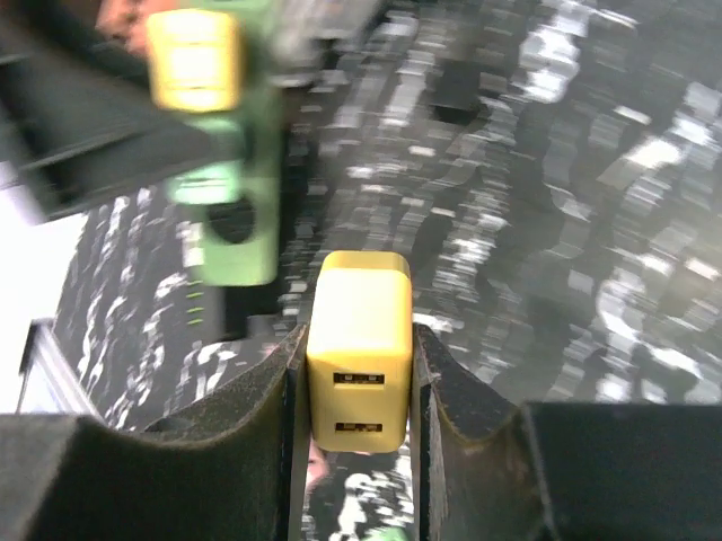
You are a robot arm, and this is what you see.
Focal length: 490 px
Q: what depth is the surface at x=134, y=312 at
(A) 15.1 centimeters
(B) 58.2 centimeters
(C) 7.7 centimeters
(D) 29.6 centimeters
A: B
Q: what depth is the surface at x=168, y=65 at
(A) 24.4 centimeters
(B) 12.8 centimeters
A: A
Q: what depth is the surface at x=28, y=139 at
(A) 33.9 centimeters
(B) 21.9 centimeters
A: B
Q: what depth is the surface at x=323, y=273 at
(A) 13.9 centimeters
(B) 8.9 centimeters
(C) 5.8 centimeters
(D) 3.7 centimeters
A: A
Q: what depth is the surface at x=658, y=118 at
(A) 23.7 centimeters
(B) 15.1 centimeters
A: A
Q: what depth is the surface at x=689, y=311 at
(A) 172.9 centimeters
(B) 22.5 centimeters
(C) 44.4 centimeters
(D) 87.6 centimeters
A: B
